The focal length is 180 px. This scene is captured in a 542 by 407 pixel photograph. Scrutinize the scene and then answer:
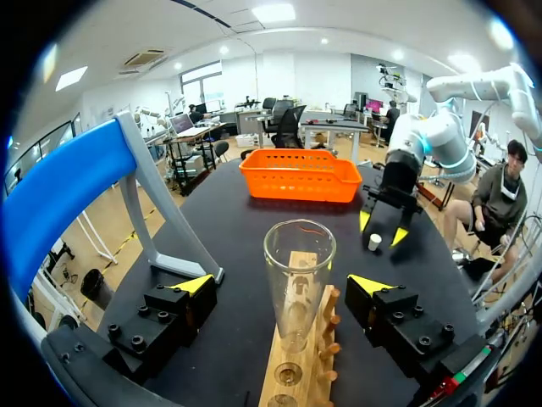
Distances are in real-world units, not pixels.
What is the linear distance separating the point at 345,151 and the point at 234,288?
11.256 feet

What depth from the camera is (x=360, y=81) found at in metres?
3.681

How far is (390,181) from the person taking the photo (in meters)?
0.297

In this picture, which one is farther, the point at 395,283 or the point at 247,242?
the point at 247,242

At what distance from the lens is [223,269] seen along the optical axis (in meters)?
0.286

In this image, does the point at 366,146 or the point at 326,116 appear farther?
the point at 366,146

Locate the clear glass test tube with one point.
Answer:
(298,270)

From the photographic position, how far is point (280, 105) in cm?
264.4

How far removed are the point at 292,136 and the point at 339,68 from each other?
4163 mm

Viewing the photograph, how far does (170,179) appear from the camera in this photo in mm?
2381

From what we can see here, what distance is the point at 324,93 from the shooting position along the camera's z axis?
4086 millimetres

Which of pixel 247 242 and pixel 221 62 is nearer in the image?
pixel 247 242

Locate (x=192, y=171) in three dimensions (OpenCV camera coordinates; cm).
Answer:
(-122.7, -56.9, 227.4)

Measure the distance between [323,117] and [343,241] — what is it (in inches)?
76.63

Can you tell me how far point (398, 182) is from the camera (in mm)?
283

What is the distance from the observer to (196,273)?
26.1 centimetres

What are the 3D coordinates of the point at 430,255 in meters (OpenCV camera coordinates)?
(0.312, 0.090, 0.267)

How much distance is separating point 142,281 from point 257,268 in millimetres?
230
